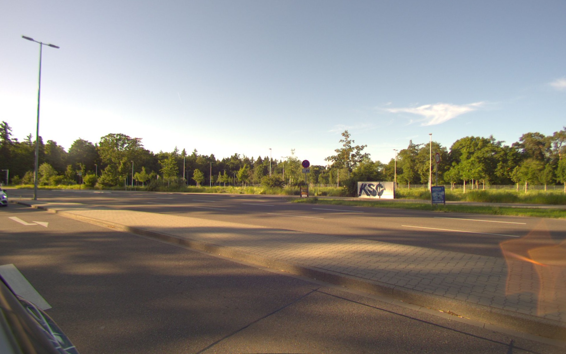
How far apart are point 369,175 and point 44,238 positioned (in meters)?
24.6

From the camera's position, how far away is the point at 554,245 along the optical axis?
6.43 metres

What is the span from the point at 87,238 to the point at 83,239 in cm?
27

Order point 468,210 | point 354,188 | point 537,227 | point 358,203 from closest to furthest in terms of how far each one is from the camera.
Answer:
1. point 537,227
2. point 468,210
3. point 358,203
4. point 354,188

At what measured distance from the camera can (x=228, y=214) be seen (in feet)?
43.8

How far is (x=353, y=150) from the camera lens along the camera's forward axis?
29.3m

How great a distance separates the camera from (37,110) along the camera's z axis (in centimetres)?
2289

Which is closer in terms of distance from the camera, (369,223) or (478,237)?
(478,237)

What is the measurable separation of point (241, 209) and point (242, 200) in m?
8.59

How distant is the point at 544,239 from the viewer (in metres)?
7.14

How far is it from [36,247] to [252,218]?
680cm

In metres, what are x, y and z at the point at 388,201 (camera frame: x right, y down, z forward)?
(8.35, 1.85, 22.40)

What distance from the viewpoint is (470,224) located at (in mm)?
9551

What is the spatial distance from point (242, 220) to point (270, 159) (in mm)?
48362

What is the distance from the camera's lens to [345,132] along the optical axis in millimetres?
28733

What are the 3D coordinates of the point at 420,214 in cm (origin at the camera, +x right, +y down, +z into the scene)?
(631, 168, 1310)

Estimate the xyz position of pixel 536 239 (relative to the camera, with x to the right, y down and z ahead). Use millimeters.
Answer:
(6263, 1489, 7129)

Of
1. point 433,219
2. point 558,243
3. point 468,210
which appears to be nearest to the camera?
point 558,243

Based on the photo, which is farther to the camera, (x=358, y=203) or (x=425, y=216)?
(x=358, y=203)

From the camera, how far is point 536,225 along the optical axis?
9.66 m

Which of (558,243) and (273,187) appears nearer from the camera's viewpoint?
(558,243)

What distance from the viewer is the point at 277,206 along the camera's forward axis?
59.6 feet

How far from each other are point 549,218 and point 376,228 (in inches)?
348
